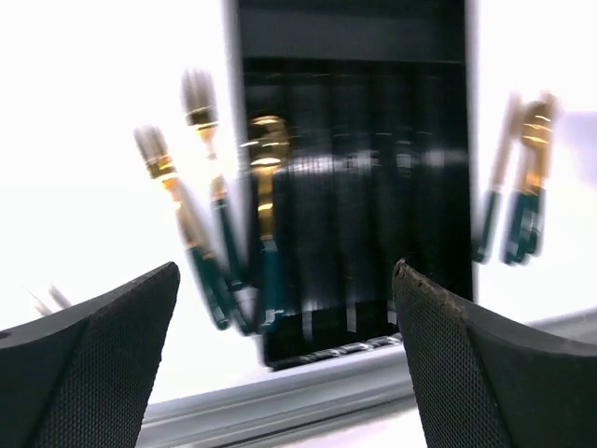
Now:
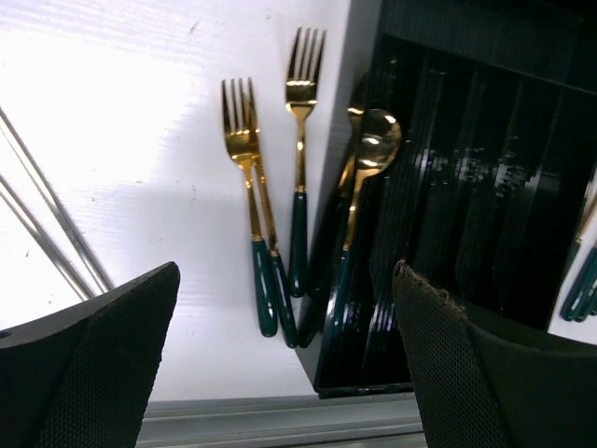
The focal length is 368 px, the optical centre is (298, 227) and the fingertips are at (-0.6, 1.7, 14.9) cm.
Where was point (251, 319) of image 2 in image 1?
[207, 318]
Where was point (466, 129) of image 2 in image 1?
[350, 116]
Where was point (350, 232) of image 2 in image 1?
[266, 225]
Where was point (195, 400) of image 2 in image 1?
[178, 401]
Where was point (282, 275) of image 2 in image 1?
[222, 273]
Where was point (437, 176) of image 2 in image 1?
[337, 162]
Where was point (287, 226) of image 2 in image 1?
[217, 229]
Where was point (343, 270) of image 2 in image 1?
[270, 258]
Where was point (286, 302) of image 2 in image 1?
[232, 298]
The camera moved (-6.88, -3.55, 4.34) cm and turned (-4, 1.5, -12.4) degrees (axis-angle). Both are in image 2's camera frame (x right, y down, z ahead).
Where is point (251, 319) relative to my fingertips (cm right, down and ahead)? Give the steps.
In image 1: (207, 318)
Lens distortion: small
Corrected for the turn = (207, 318) rotated by (4, -1.5, 12.4) degrees = (183, 269)
Parallax in x = 183 − 251 = -68 px
Pixels from centre = 183 − 298 = -115 px
Depth = (focal length × move right − pixels from centre × move ahead) / parallax = (368 × (-6.88) − (-115) × 4.34) / (-68) = (-2531.84 − (-499.1)) / (-68) = -2032.74 / (-68) = 29.9 cm
Right of the camera = (x − centre x) × depth / focal length = (251 − 298) × 29.9 / 368 = -3.8 cm
Down from the camera = (y − centre y) × depth / focal length = (319 − 227) × 29.9 / 368 = 7.5 cm
Offset = (right, down, depth) − fingertips = (-3.8, 7.5, 29.9) − (-0.6, 1.7, 14.9) = (-3.2, 5.8, 15.0) cm
Would closing now pinch that exact spot? no
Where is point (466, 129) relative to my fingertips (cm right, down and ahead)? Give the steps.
In image 1: (350, 116)
Lens distortion: small
Corrected for the turn = (350, 116) rotated by (4, -1.5, 12.4) degrees = (367, 101)
Parallax in x = 367 − 466 = -99 px
Pixels from centre = 367 − 298 = 69 px
Depth = (focal length × move right − pixels from centre × move ahead) / parallax = (368 × (-6.88) − 69 × 4.34) / (-99) = (-2531.84 − 299.46) / (-99) = -2831.3 / (-99) = 28.6 cm
Right of the camera ≈ 13.2 cm
Down from the camera ≈ -7.7 cm
Offset = (right, down, depth) − fingertips = (13.2, -7.7, 28.6) − (-0.6, 1.7, 14.9) = (13.8, -9.4, 13.7) cm
Would closing now pinch that exact spot? no
